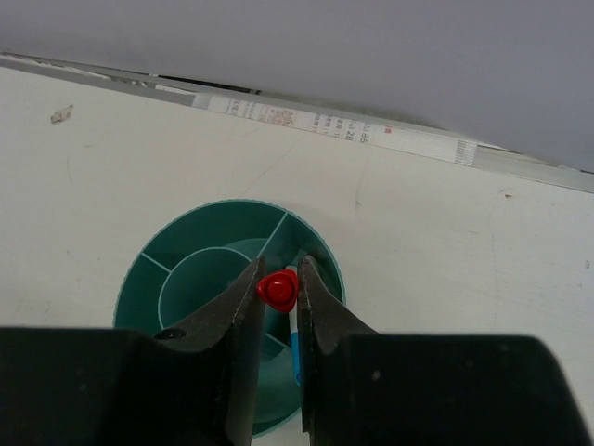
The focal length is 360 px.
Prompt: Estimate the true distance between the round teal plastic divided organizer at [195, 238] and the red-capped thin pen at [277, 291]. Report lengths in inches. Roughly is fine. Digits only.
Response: 7

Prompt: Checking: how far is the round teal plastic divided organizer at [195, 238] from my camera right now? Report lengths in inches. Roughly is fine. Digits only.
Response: 11

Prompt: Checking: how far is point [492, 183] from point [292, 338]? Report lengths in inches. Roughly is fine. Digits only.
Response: 10

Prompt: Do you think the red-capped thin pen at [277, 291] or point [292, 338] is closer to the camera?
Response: red-capped thin pen at [277, 291]

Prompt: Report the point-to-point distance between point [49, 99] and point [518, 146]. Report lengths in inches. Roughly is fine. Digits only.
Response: 22

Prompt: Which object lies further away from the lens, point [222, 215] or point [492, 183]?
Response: point [492, 183]

